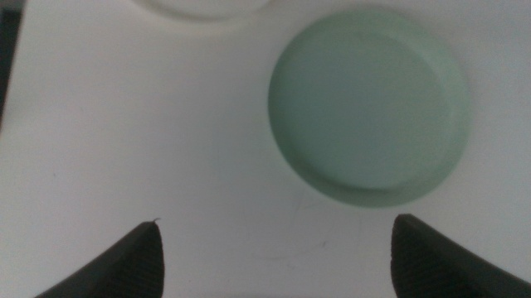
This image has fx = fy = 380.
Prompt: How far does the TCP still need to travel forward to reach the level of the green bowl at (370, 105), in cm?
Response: approximately 24.2 centimetres

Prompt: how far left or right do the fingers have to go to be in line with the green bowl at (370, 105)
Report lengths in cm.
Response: right 9.4 centimetres

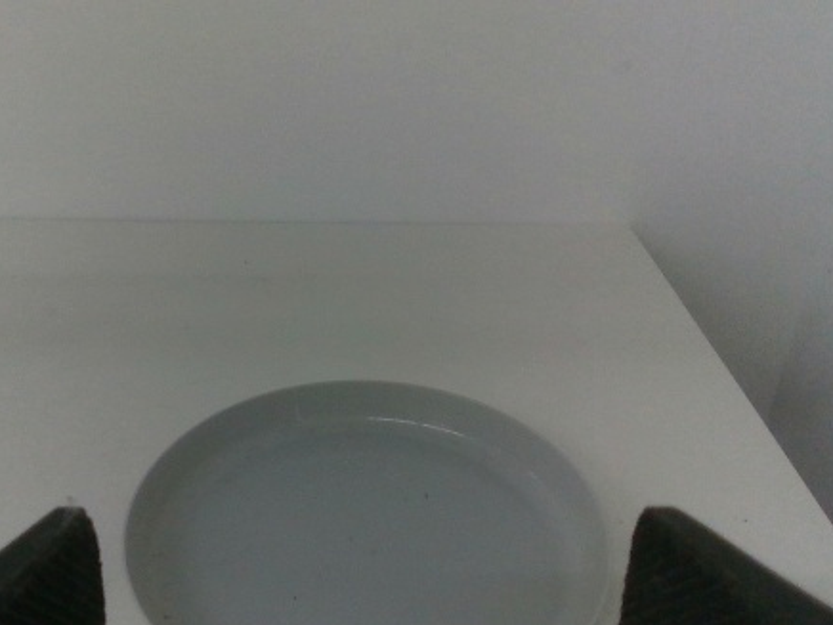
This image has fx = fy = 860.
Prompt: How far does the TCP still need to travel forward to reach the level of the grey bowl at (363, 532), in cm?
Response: approximately 20.6 centimetres

